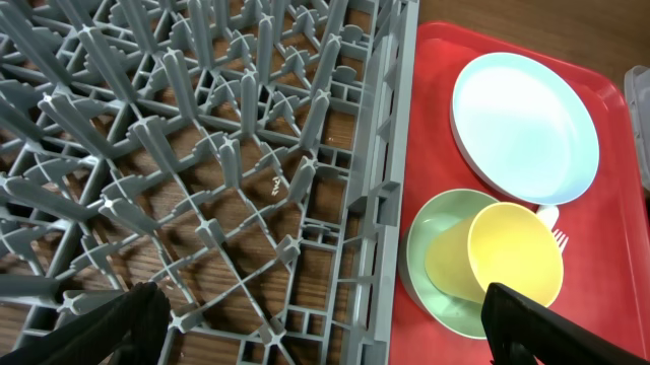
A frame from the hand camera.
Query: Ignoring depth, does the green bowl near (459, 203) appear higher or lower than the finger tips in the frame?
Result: The green bowl near (459, 203) is higher in the frame.
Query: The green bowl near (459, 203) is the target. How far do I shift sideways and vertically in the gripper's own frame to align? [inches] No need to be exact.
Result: You'd move 5 inches right and 3 inches down.
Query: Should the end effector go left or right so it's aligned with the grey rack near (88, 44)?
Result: The grey rack near (88, 44)? left.
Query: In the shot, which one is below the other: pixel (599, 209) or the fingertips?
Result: In the shot, the fingertips are below pixel (599, 209).
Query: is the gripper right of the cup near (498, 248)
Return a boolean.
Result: false
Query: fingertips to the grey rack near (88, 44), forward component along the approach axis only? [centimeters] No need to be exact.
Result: 16 centimeters from the fingertips.
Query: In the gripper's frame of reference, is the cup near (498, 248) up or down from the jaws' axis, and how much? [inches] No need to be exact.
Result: It's 4 inches down.
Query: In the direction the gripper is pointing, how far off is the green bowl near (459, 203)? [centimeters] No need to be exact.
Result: Close to 19 centimeters.
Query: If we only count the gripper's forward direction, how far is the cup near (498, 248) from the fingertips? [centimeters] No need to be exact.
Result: I'd say 15 centimeters.
